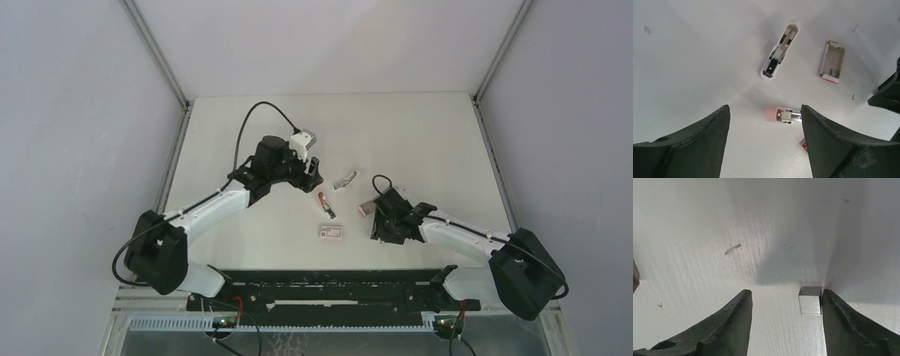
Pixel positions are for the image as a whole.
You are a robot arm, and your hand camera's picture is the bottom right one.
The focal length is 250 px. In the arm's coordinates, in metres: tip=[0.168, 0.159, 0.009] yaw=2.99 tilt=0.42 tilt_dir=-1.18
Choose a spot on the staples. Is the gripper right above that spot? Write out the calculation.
Staples: pixel (810, 299)
Where the gripper would land: (788, 288)
Gap right in the image ≈ 0.013 m
Gap up in the image ≈ -0.003 m
Image right, in the arm's axes = (cos(yaw), sin(yaw)) = (cos(2.99), sin(2.99)) = (-0.989, 0.151)
Image up, in the arm's axes = (-sin(yaw), cos(yaw)) = (-0.151, -0.989)
Move = gap right × image right + gap up × image up = 0.013 × (-0.989, 0.151) + (-0.003) × (-0.151, -0.989) = (-0.012, 0.005) m
Goal = tip + move = (0.168, 0.159) + (-0.012, 0.005) = (0.156, 0.164) m
Distance to move = √((-0.012)² + 0.005²) = 0.013 m
Lined up (within 0.02 m)? 0.013 < 0.02, so yes
